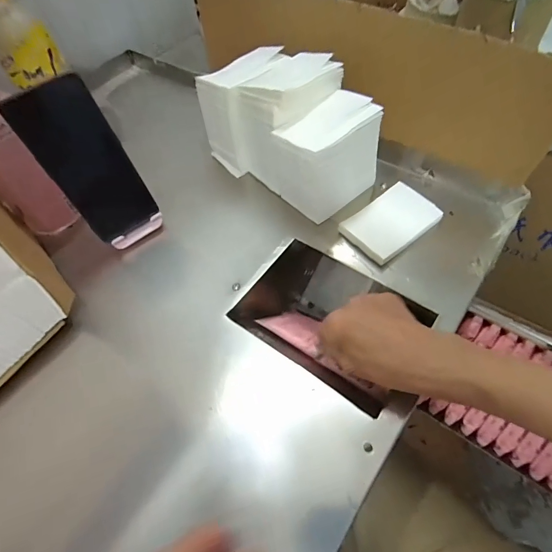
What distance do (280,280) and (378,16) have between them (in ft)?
1.10

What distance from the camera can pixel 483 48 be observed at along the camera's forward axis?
0.33 metres

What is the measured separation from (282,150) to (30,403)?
1.250ft

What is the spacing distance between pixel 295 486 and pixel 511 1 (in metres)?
0.69

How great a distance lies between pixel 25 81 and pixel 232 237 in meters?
0.30

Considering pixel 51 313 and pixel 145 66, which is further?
pixel 145 66

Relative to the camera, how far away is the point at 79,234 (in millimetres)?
457

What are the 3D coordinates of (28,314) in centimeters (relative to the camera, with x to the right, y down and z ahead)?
(-23.7, 3.7, 33.5)

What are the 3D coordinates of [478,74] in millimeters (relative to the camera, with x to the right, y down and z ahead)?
(198, -197, 341)

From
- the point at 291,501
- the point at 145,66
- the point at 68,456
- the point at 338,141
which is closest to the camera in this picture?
the point at 338,141

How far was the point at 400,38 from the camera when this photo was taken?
14.40 inches

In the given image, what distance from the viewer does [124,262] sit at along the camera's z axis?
0.44 metres

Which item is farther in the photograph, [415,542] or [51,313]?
[415,542]

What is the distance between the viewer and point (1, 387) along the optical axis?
33.4 cm

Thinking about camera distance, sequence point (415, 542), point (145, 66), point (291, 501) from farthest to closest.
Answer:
point (145, 66)
point (291, 501)
point (415, 542)

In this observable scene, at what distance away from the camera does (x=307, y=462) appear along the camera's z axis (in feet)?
1.88

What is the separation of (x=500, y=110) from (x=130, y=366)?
1.715 ft

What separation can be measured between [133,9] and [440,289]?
713 millimetres

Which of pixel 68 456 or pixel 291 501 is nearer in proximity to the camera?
pixel 68 456

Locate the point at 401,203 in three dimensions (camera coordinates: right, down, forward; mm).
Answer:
(147, -84, 410)

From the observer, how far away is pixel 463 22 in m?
0.43

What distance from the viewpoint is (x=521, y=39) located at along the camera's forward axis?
40.5 centimetres

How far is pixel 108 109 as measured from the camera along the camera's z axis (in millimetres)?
607
